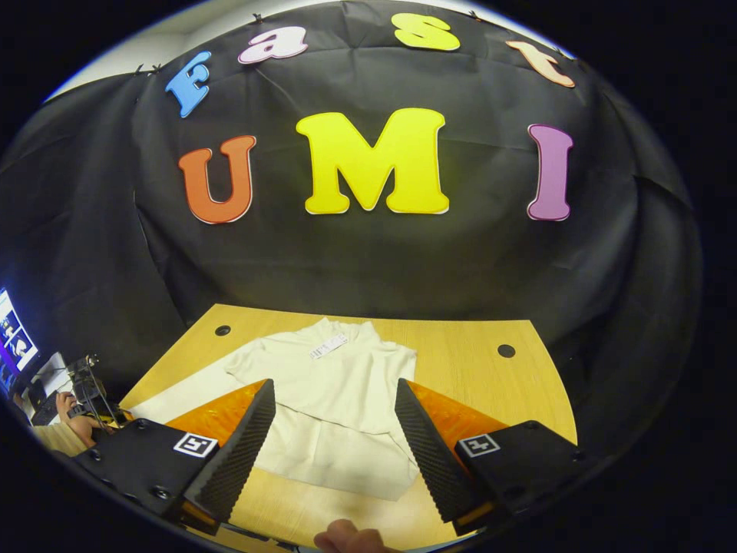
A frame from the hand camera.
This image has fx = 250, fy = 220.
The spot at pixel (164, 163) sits 597 millimetres from the camera.
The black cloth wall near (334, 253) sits 710 millimetres from the camera.
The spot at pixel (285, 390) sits 496 millimetres from the camera.
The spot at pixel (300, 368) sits 571 millimetres from the camera.
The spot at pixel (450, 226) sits 644 millimetres from the camera.
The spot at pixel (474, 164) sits 558 millimetres from the camera.
